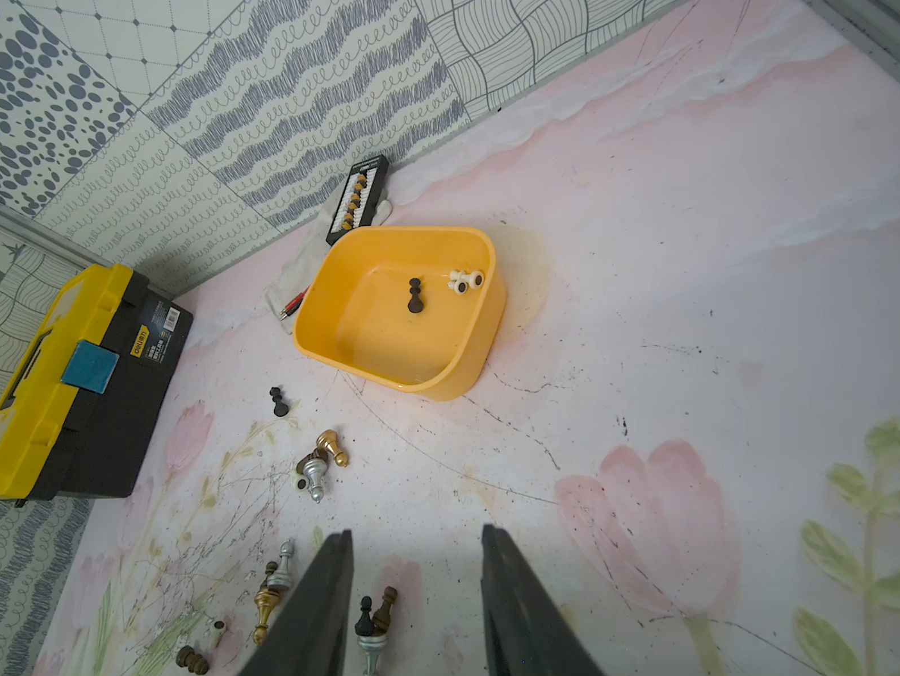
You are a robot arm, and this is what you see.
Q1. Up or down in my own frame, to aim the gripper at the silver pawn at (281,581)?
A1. Move down.

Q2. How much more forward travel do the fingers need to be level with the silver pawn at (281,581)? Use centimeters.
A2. Still 17.1 centimeters.

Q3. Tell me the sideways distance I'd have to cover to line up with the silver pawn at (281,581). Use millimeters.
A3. About 128 millimeters to the left, I think.

